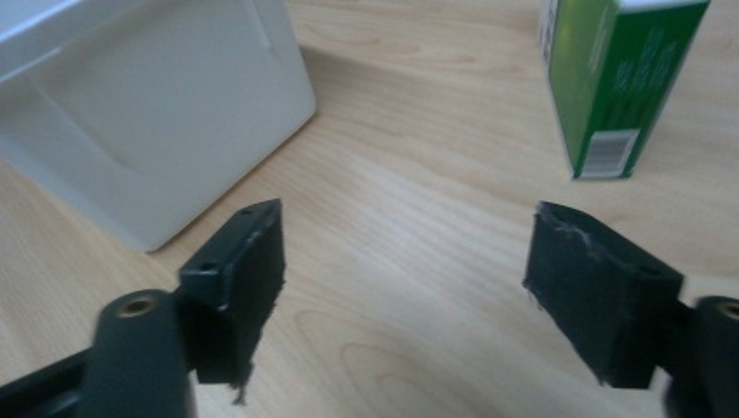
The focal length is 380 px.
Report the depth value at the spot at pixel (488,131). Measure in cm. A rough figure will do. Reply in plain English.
Around 24 centimetres.
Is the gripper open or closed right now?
It's open.
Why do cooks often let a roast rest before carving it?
Resting helps the meat hold on to its juices, so less runs out when it's cut.
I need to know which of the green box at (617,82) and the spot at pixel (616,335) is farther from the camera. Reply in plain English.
The green box at (617,82) is the farther one.
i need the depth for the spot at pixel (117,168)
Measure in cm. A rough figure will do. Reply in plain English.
About 18 centimetres from the camera.
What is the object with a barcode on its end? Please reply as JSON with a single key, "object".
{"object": "green box"}
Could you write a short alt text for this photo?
A robot gripper's black fingers hover over a light wooden surface, with a white plastic container and a green box nearby.
